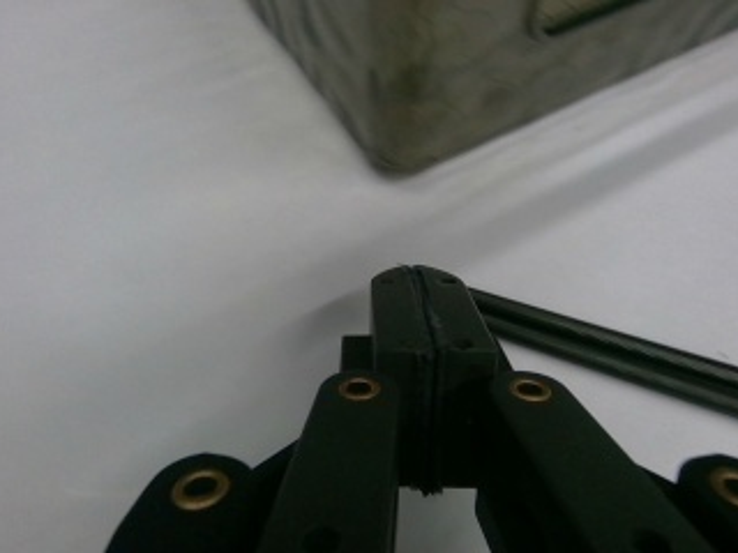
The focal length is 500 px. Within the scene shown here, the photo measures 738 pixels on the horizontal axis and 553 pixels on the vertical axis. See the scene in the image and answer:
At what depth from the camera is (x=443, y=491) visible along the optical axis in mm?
87

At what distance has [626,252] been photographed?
128 millimetres

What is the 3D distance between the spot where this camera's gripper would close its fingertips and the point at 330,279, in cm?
2.4

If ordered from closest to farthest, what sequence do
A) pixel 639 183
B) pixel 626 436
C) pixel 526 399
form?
pixel 526 399, pixel 626 436, pixel 639 183

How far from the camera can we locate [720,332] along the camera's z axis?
0.117 m

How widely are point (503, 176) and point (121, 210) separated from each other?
0.106 metres

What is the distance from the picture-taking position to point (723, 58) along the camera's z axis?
161 millimetres

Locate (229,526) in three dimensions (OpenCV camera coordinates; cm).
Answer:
(-1.5, 2.6, 5.2)

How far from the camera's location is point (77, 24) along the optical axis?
0.173 metres

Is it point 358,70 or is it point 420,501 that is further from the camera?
point 358,70

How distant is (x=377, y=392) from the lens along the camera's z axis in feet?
0.228

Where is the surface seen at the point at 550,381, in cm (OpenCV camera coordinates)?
(2.6, 1.5, 7.3)

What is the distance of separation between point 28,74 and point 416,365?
166mm

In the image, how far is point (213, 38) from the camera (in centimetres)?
16.9

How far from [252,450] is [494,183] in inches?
3.66

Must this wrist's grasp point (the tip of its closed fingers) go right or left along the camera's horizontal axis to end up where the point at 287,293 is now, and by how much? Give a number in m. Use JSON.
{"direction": "left", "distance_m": 0.030}

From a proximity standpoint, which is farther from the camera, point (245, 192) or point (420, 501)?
point (245, 192)

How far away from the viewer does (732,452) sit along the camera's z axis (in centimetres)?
10.4

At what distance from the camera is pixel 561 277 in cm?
12.5

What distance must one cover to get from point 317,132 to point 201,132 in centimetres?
3.4

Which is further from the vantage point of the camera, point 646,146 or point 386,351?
point 646,146

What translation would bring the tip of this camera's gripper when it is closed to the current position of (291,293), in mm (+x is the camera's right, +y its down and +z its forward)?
(-29, -3, 11)

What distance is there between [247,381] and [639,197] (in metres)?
0.114

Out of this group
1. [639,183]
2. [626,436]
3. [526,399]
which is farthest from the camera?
[639,183]

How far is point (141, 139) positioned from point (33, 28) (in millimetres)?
71

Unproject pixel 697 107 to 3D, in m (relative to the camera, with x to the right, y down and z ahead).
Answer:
(0.100, -0.052, 0.152)

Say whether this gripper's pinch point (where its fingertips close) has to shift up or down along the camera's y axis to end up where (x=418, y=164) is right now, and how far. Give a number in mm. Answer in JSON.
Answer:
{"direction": "up", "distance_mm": 38}
